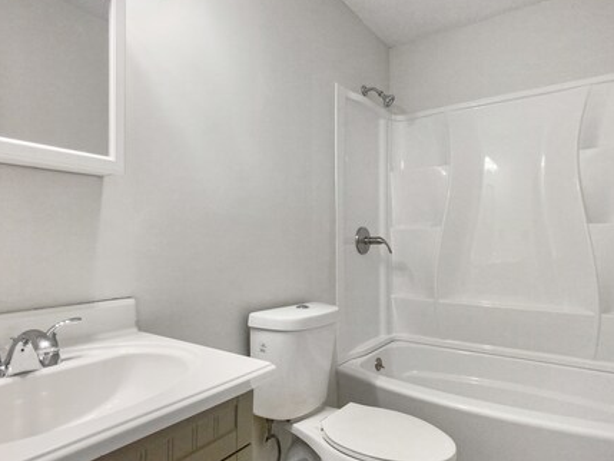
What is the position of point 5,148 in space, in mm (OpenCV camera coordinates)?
(-639, -175, 855)

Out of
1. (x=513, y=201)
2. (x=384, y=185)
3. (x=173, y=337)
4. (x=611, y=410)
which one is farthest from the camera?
(x=384, y=185)

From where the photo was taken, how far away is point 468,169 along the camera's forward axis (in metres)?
2.23

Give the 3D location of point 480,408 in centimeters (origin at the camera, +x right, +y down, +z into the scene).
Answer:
(69, 71, 147)

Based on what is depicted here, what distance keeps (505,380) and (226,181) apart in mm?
1786

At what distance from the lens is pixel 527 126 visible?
80.4 inches

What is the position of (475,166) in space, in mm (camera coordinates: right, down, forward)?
(1014, -379, 2212)

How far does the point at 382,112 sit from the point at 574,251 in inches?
52.9

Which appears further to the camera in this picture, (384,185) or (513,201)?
(384,185)

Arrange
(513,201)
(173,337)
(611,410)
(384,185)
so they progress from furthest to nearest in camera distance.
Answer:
(384,185) → (513,201) → (611,410) → (173,337)

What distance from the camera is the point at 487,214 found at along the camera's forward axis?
2176 millimetres

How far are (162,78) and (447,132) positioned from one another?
67.9 inches

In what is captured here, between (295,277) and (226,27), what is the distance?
40.8 inches

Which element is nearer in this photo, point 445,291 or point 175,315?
point 175,315

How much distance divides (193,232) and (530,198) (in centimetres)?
178

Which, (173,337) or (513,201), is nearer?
(173,337)

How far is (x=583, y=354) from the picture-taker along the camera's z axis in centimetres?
184

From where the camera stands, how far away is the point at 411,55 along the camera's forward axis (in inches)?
98.3

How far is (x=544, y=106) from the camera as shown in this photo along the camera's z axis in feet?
6.54

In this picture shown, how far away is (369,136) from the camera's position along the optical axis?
7.59 ft

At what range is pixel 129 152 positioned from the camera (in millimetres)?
1149

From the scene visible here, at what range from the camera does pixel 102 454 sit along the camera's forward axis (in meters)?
0.56

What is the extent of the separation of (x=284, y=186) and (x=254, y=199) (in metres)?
0.19
